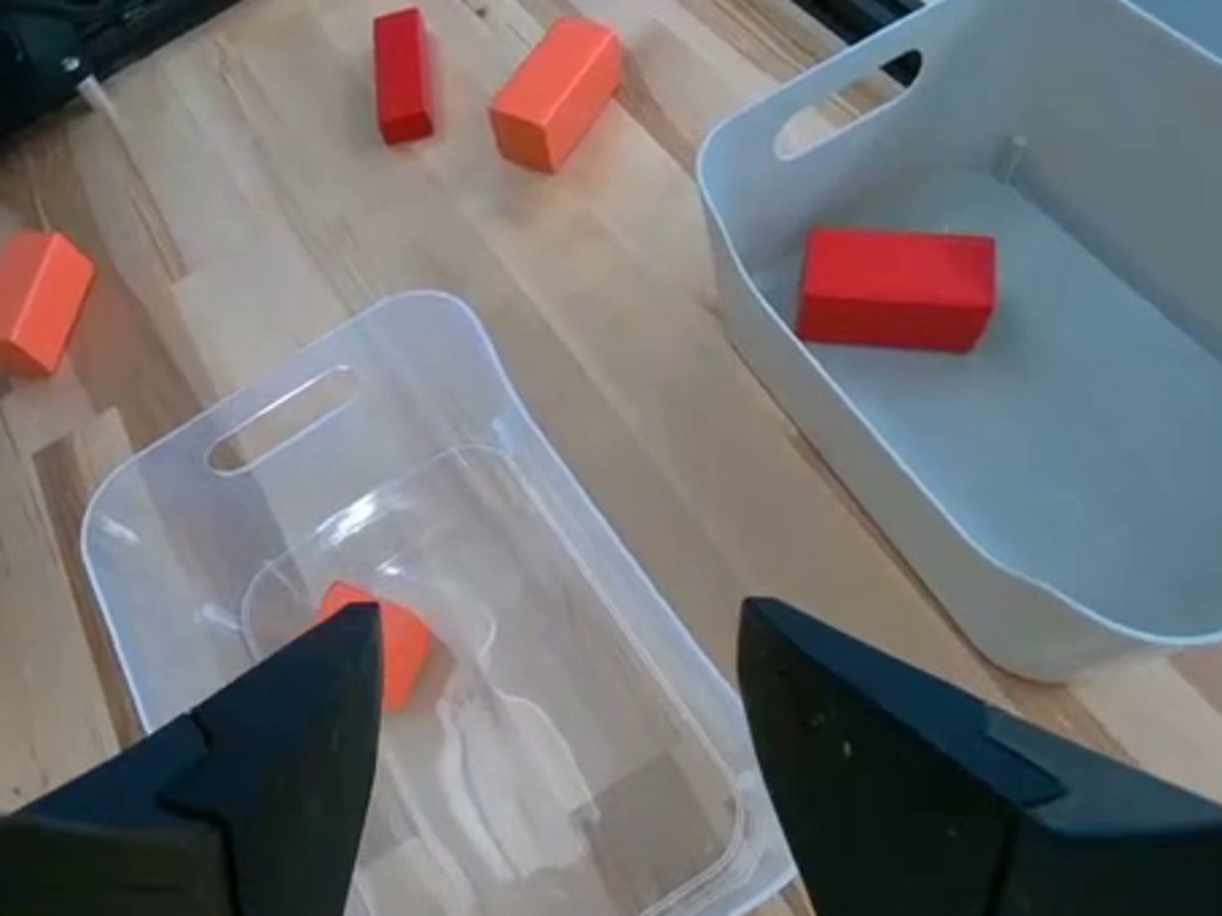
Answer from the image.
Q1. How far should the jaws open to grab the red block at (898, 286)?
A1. About 3.8 cm across.

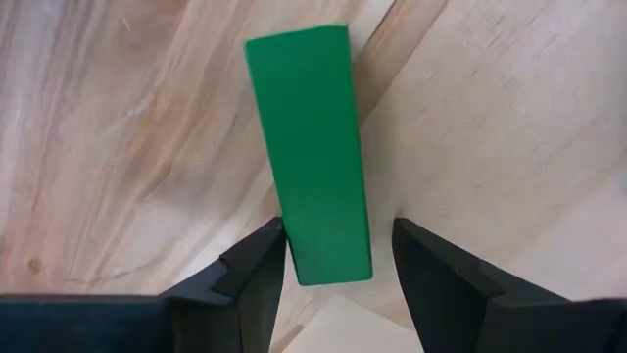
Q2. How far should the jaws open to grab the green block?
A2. About 2.4 cm across.

